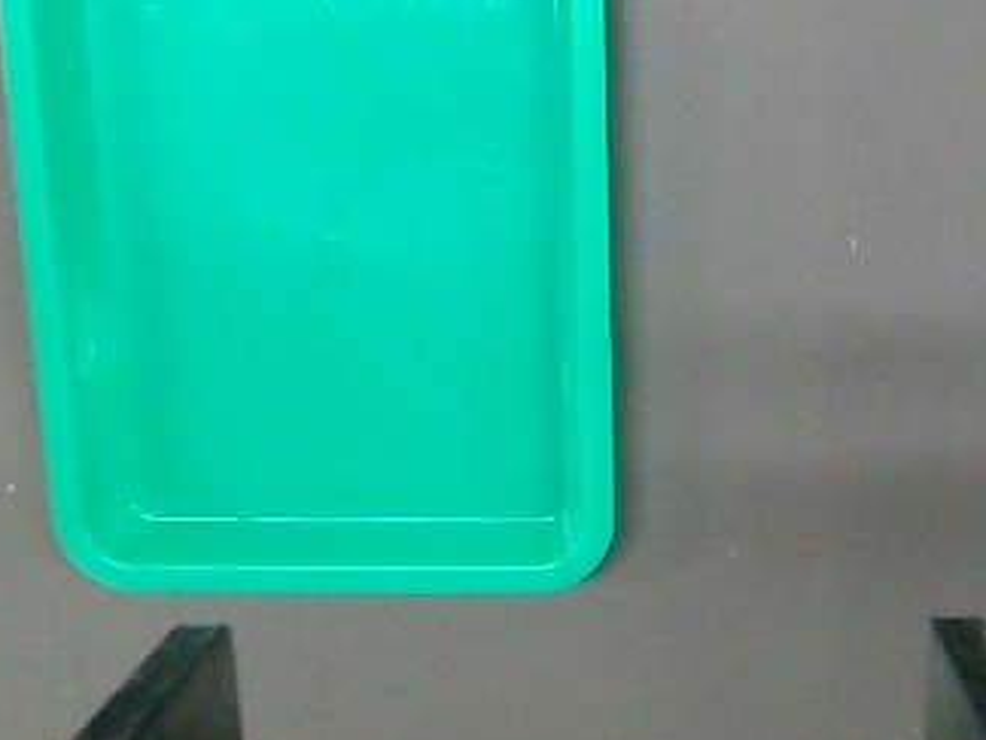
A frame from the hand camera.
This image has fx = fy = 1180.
What do the fingertips have to move, sideways, up/down and forward/back, to reach the tray near 302,226? (in inches) Format: JSON Use signs: + is left and down and forward.
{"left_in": 6.2, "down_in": -1.6, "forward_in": 15.4}
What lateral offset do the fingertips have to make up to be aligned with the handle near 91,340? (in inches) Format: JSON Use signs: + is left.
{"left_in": null}
